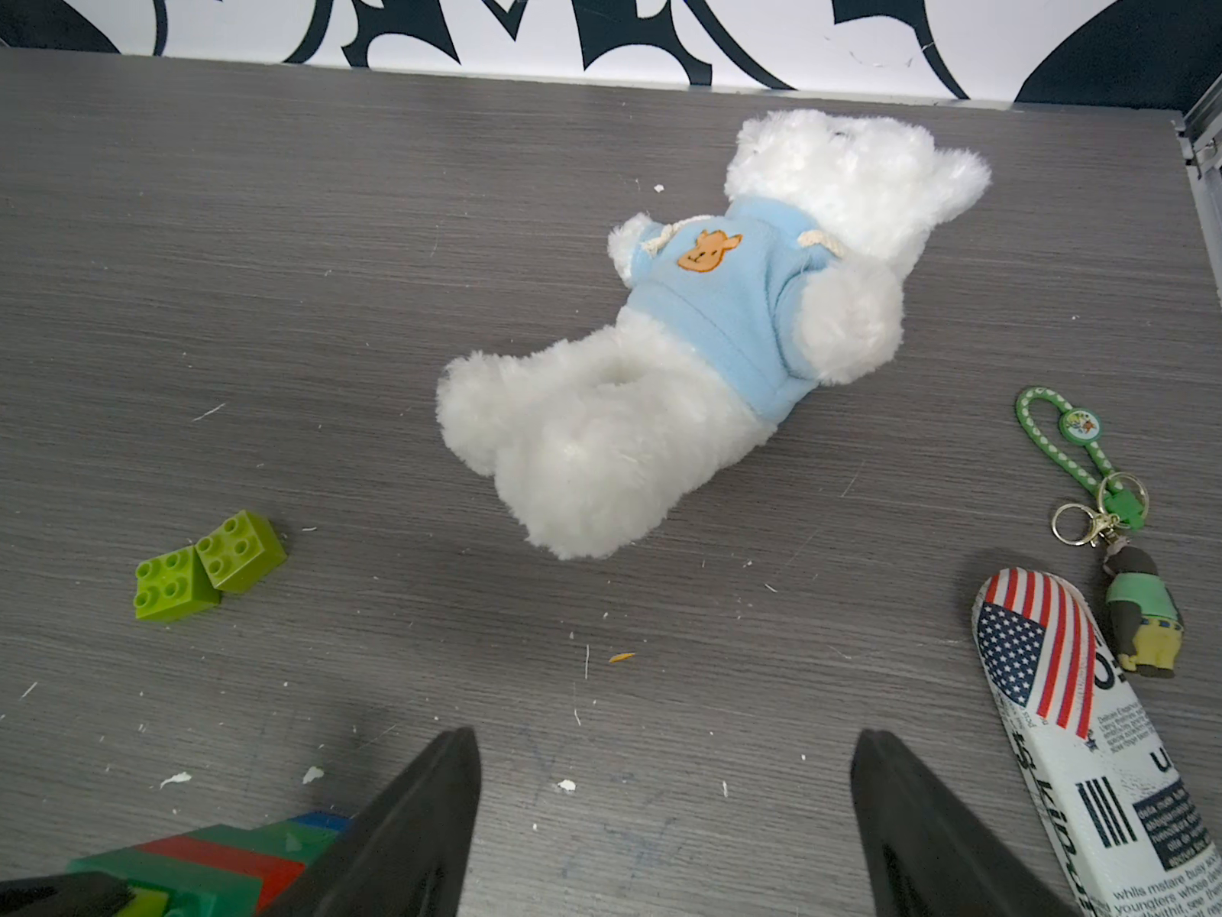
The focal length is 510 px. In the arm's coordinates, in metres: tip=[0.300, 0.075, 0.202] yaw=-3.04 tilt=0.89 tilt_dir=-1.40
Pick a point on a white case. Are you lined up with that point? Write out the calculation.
White case: pixel (1110, 792)
Spot straight below the gripper: (708, 725)
Error right in the image ~ 0.177 m
Error up in the image ~ -0.023 m
Image right, in the arm's axes = (cos(yaw), sin(yaw)) = (cos(-3.04), sin(-3.04)) = (-0.995, -0.101)
Image up, in the arm's axes = (-sin(yaw), cos(yaw)) = (0.101, -0.995)
Move = error right * image right + error up * image up = 0.177 * (-0.995, -0.101) + (-0.023) * (0.101, -0.995) = (-0.178, 0.005) m
Goal = tip + move = (0.300, 0.075) + (-0.178, 0.005) = (0.122, 0.080) m
Distance to move = sqrt((-0.178)**2 + 0.005**2) = 0.178 m
Lined up (within 0.02 m)? 0.178 >= 0.02, so no
